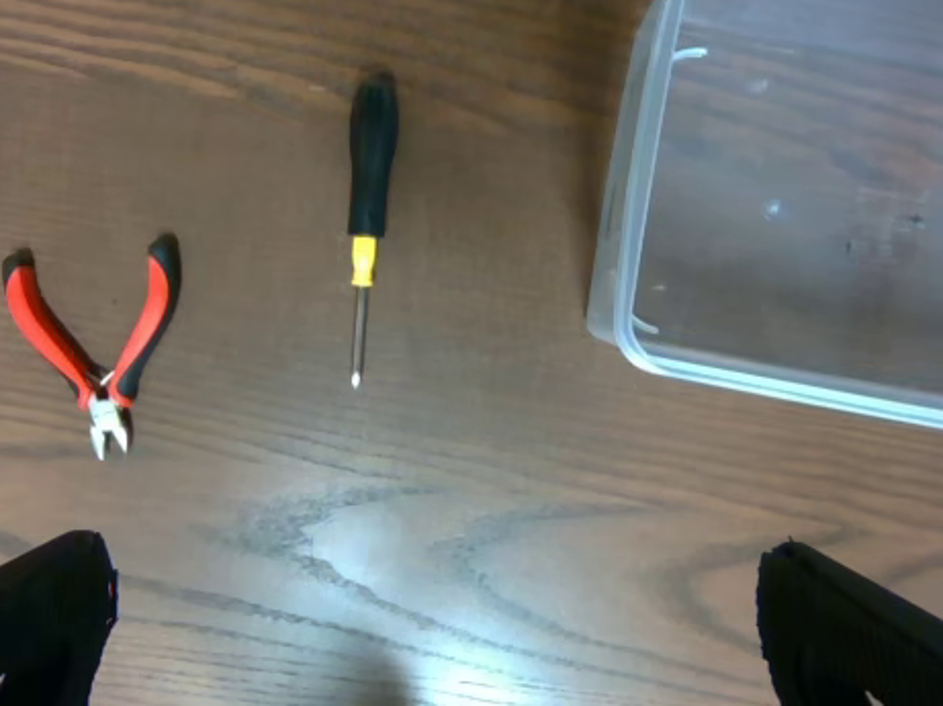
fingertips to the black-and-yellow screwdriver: left by 3.0 centimetres, up by 3.7 centimetres and forward by 27.7 centimetres
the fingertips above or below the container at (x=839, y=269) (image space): below
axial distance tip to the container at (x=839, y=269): 25.0 centimetres
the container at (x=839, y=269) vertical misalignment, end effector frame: down by 4.5 centimetres
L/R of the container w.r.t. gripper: right
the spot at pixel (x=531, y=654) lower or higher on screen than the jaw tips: lower
